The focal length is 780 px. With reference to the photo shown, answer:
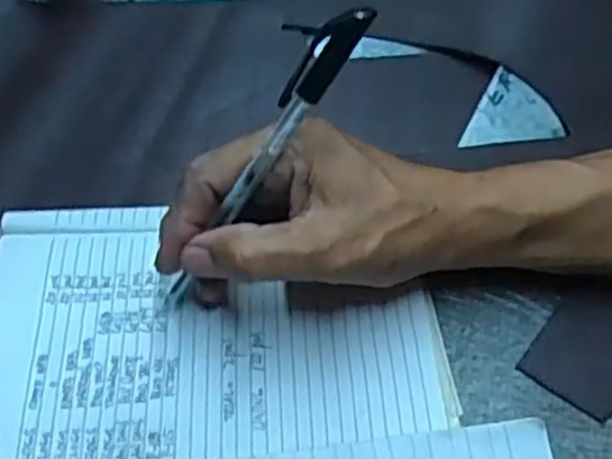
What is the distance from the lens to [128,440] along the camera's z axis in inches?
12.42

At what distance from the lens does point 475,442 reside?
0.317 meters

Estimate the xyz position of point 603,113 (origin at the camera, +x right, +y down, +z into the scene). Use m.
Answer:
(0.162, -0.063, 0.425)

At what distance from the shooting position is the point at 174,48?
0.476 meters

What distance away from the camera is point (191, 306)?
353mm

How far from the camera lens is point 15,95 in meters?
0.454

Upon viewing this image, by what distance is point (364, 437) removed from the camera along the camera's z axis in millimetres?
317

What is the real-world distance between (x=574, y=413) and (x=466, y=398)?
4.7cm

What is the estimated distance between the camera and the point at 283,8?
493 mm

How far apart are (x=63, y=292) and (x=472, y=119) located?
0.768 ft

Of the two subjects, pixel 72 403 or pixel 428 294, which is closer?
pixel 72 403

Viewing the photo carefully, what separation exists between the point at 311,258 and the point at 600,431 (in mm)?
148

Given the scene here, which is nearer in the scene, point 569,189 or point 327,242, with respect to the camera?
point 327,242

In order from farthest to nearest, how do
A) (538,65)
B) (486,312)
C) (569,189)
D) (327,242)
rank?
(538,65) → (486,312) → (569,189) → (327,242)

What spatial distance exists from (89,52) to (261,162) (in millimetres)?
220

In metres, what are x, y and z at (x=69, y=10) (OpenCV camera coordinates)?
(-0.149, -0.138, 0.493)

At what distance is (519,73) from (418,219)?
17.4 centimetres

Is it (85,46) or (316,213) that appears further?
(85,46)

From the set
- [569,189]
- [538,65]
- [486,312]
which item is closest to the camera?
[569,189]

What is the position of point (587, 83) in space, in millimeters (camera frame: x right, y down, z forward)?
(156, -81, 432)

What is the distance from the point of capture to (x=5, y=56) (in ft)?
1.549

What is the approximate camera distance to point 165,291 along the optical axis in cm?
35.5

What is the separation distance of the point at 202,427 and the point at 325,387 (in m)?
0.053
